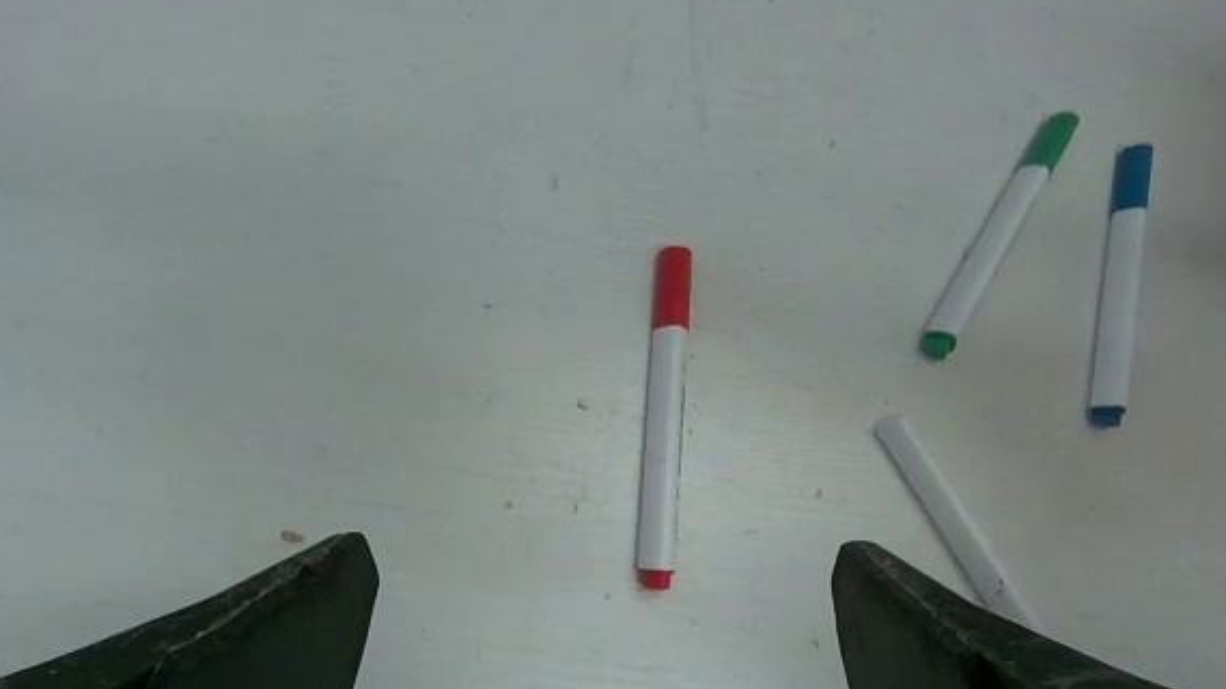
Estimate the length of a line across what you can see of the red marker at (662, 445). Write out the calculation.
Physical span ≈ 12.2 cm
Opposite edges: (654, 589), (674, 249)
Apparent span = √((674 − 654)² + (589 − 249)²) = 341 px
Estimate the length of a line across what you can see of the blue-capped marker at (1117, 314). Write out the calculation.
Physical span ≈ 12.4 cm
Opposite edges: (1105, 428), (1135, 145)
Apparent span = √((1135 − 1105)² + (428 − 145)²) = 285 px
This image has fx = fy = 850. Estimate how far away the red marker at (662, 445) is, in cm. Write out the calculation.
Depth = focal length × physical span / apparent span = 850 × 12.2 / 341 = 30.4 cm
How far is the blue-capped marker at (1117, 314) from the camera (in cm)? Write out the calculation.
Depth = focal length × physical span / apparent span = 850 × 12.4 / 285 = 37.0 cm
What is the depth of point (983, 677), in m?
0.088
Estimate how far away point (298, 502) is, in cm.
27.7
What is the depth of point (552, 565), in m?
0.293
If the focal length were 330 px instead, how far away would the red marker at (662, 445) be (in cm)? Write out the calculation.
Depth = focal length × physical span / apparent span = 330 × 12.2 / 341 = 11.8 cm
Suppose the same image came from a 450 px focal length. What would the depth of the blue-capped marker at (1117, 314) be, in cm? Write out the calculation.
Depth = focal length × physical span / apparent span = 450 × 12.4 / 285 = 19.6 cm
